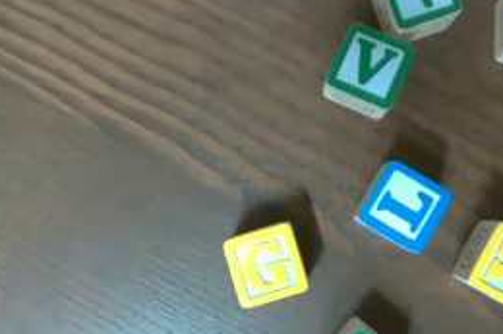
Input: Could you tell me the width of the yellow block seen at <264, 255>? A rough figure will do.
Output: Around 0.03 meters.
